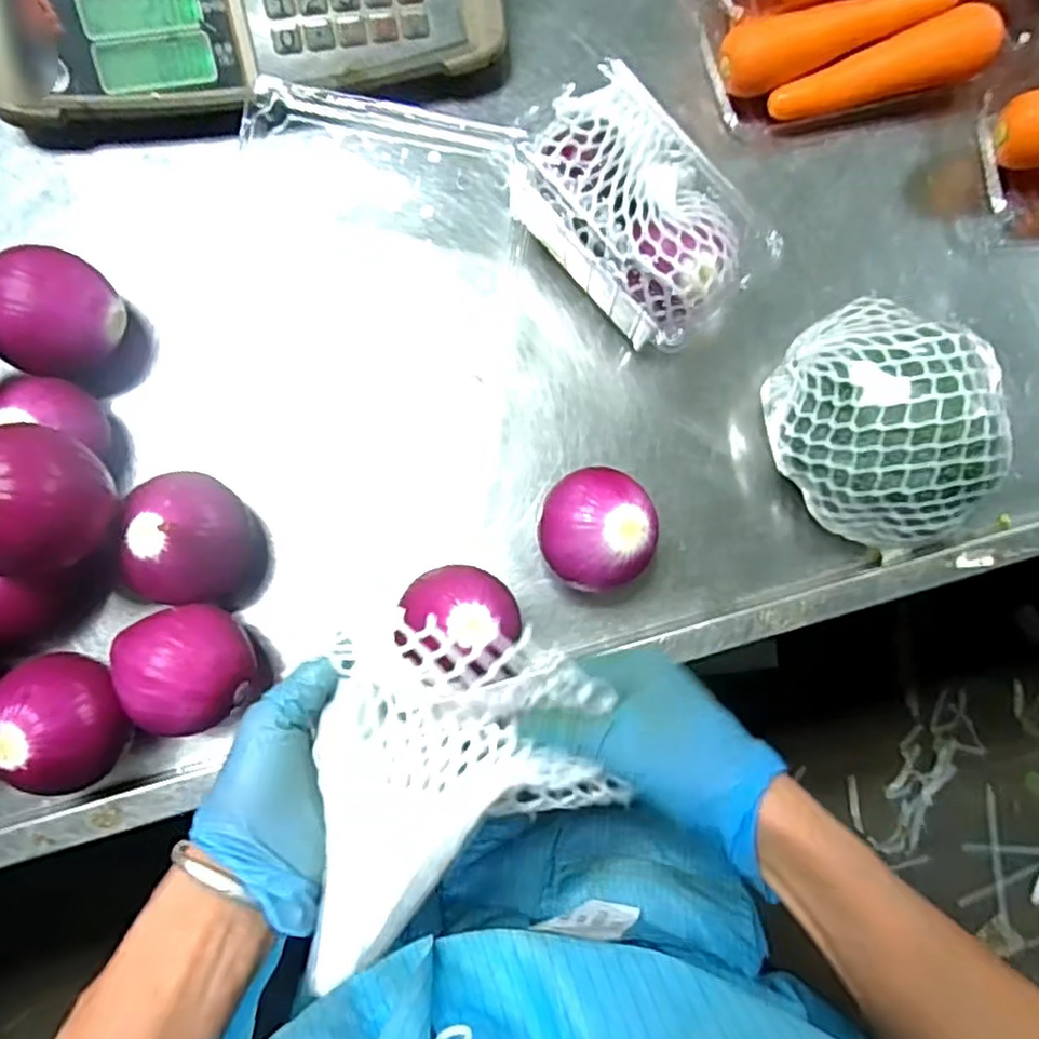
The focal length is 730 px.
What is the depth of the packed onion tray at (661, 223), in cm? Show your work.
Endpoints: (529, 113), (714, 318)
True span ≈ 18.0 cm
Span in the image = √((714 − 529)² + (318 − 113)²) = 276 px
Depth = focal length × true span ÷ span in the image = 730 × 18.0 ÷ 276 = 47.6 cm
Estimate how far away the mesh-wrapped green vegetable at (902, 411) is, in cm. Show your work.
Endpoints: (885, 298), (885, 558)
True span ≈ 16.1 cm
Span in the image = 558 − 298 = 260 px
Depth = focal length × true span ÷ span in the image = 730 × 16.1 ÷ 260 = 45.2 cm
